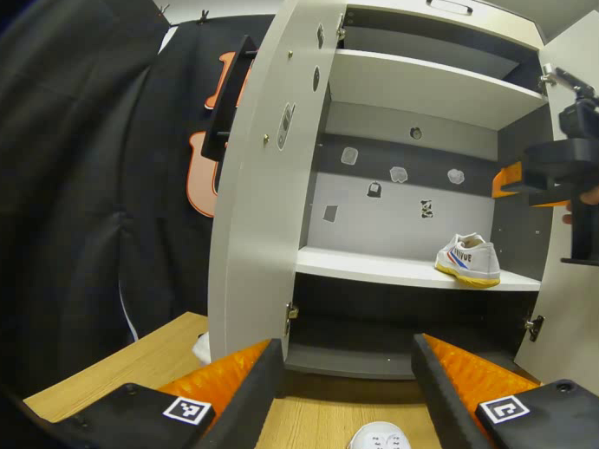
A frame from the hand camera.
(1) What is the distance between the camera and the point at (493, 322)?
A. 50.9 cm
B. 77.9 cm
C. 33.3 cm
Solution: A. 50.9 cm
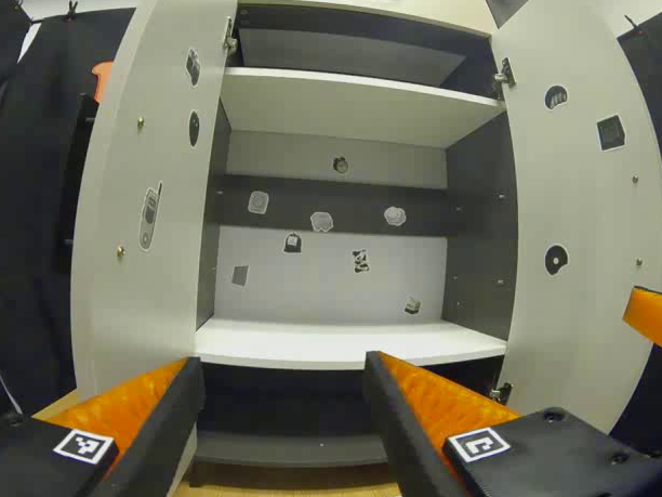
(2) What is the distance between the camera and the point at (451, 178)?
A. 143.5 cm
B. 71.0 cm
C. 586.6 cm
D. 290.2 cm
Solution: B. 71.0 cm
